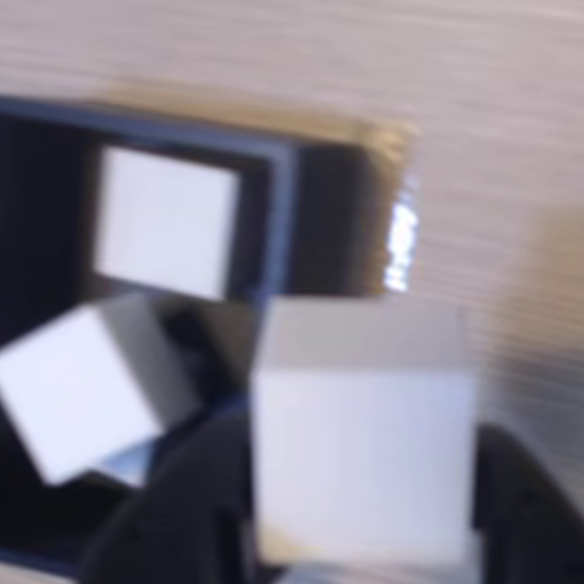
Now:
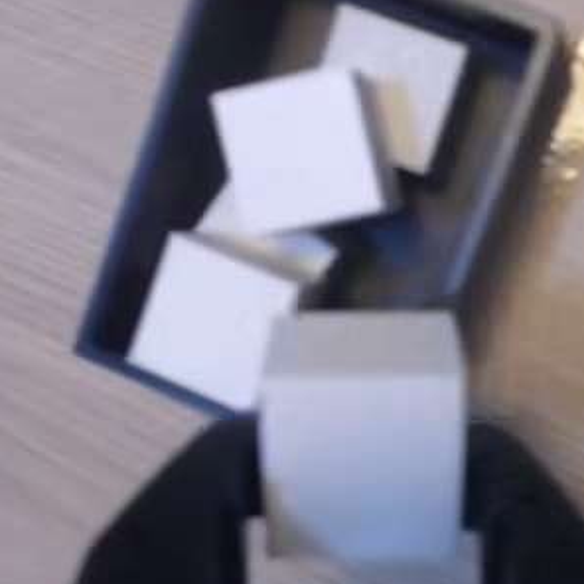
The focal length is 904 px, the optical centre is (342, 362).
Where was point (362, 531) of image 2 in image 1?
moved
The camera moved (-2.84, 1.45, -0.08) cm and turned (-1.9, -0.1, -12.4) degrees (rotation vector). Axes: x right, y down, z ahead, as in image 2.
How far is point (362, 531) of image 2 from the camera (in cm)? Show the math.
Same point in image 1: it moved, so can't triangulate
Estimated depth: about 12.4 cm
